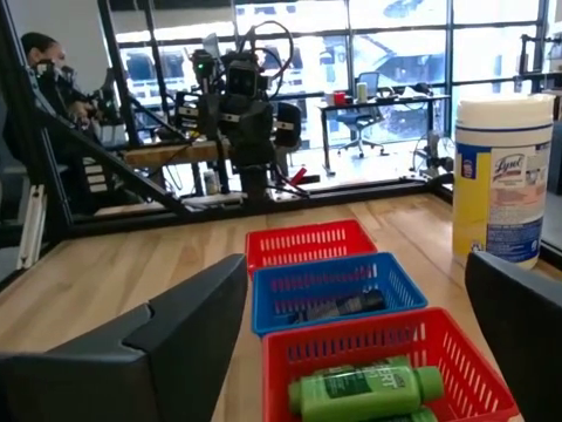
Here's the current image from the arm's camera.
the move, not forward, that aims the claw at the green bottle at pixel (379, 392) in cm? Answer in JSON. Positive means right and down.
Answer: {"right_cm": 2.3, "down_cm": 14.5}
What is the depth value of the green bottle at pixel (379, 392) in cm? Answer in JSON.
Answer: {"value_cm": 25.2}
